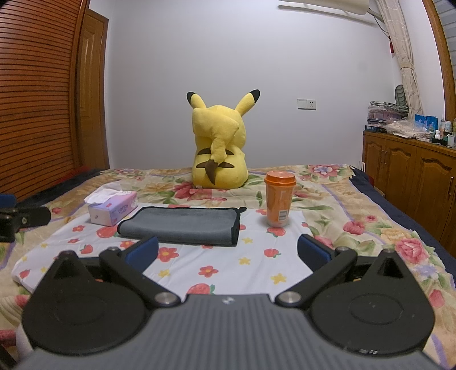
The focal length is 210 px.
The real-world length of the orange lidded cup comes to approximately 14.6 cm.
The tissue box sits 51.8 cm from the camera.
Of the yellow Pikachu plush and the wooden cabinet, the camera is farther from the wooden cabinet.
